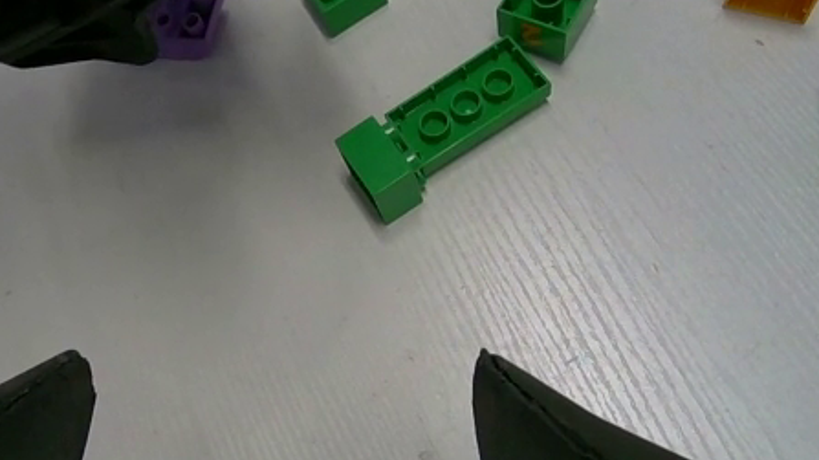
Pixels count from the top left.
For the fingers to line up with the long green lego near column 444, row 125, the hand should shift 2.5 inches to the right.
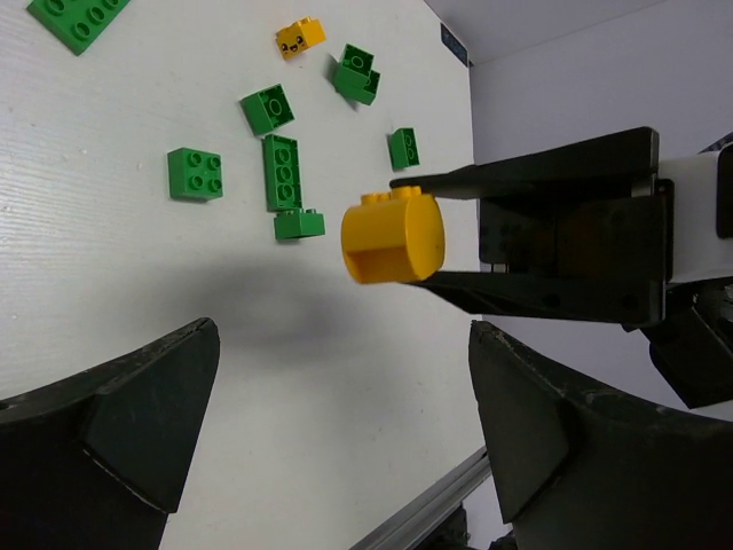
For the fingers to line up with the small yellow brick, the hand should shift 1.9 inches to the left.
